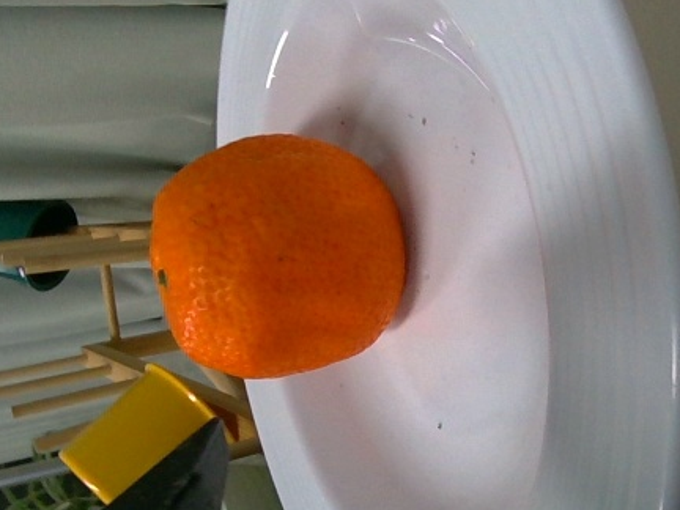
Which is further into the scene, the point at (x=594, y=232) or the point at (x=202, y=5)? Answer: the point at (x=202, y=5)
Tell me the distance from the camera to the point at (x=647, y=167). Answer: 77 millimeters
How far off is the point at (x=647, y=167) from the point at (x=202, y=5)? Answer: 296 millimeters
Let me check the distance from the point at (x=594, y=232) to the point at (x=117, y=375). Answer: 431 millimeters
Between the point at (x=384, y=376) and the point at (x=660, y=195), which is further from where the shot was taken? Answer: the point at (x=384, y=376)
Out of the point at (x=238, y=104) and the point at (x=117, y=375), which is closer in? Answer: the point at (x=238, y=104)
